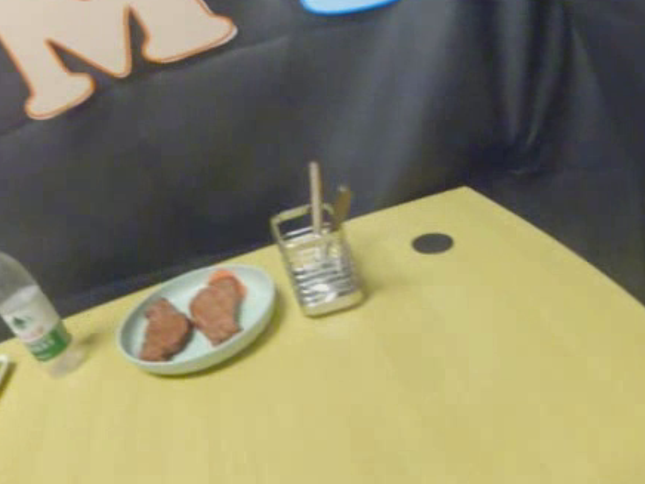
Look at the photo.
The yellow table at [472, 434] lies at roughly 0.35 meters from the camera.
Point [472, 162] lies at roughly 0.87 meters from the camera.
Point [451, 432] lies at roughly 0.36 meters from the camera.
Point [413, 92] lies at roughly 0.81 meters from the camera.
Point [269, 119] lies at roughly 0.80 meters from the camera.
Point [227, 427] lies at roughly 0.41 meters from the camera.
